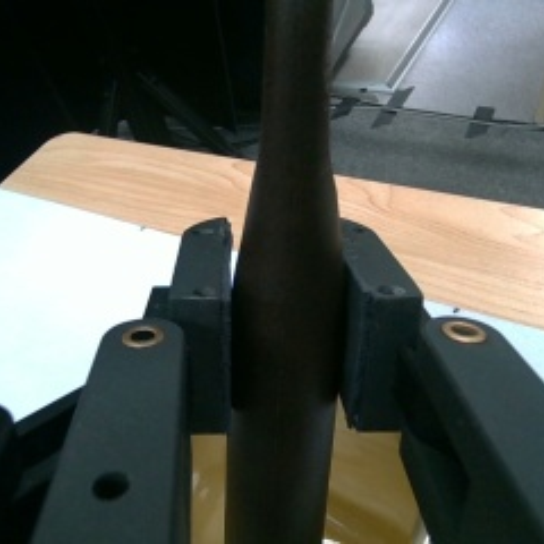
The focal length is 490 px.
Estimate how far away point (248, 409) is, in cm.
8.8
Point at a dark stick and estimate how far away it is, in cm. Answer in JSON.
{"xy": [289, 279], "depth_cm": 8.2}
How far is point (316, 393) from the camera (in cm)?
8.7
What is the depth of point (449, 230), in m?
0.303
